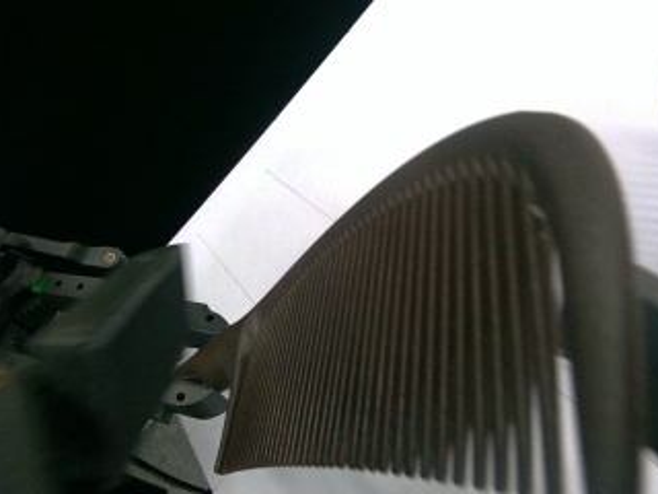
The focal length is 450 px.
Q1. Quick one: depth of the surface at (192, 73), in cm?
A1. 97.4

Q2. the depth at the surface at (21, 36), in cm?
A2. 80.2

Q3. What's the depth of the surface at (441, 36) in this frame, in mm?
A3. 394

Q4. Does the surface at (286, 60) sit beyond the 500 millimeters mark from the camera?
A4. Yes

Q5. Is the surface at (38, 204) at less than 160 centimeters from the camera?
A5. Yes

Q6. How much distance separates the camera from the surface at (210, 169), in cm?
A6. 111.3

